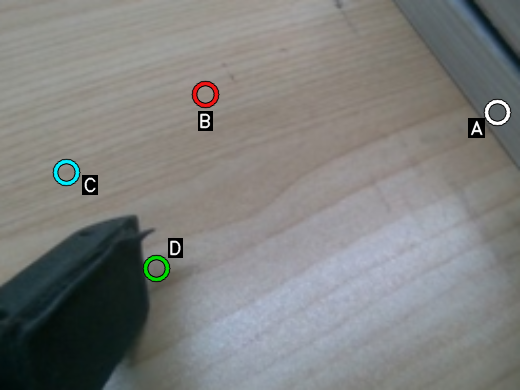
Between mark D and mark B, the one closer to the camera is mark D.
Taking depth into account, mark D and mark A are 0.096 meters apart.
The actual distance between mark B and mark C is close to 0.043 meters.
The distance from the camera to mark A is 0.106 meters.
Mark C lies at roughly 0.119 meters from the camera.
